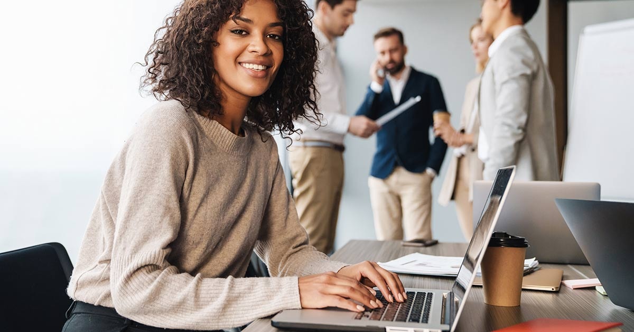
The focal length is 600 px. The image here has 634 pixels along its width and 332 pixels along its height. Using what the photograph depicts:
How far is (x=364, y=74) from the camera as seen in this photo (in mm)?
5551

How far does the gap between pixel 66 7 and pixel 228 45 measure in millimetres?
614

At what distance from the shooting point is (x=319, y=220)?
10.4 feet

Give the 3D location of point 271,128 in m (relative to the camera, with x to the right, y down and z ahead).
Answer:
(-0.12, -0.09, 1.53)

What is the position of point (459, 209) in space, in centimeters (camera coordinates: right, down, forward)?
(78, 24, 331)

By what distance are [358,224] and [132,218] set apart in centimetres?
467

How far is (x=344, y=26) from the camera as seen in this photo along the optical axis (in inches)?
129

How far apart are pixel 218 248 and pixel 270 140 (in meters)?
0.34

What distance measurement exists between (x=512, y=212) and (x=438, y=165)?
233 centimetres

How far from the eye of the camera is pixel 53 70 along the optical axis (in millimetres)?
1587

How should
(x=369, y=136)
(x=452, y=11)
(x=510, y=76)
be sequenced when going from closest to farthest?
1. (x=510, y=76)
2. (x=369, y=136)
3. (x=452, y=11)

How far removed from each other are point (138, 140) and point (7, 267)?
32 cm

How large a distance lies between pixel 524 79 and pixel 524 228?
1.23 meters

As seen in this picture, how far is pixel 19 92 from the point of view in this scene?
149 cm

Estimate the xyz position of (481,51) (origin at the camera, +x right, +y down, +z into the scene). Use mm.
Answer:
(1082, -755, 3945)

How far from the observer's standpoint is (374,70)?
3891mm

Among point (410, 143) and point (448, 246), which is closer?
point (448, 246)

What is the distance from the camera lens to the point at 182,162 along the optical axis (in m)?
1.10

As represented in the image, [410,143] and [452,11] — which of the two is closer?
[410,143]

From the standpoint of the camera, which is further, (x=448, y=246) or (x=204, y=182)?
(x=448, y=246)

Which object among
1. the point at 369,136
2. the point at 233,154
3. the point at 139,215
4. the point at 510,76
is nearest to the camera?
the point at 139,215

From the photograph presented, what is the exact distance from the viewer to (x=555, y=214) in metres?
1.43

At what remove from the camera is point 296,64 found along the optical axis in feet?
5.05
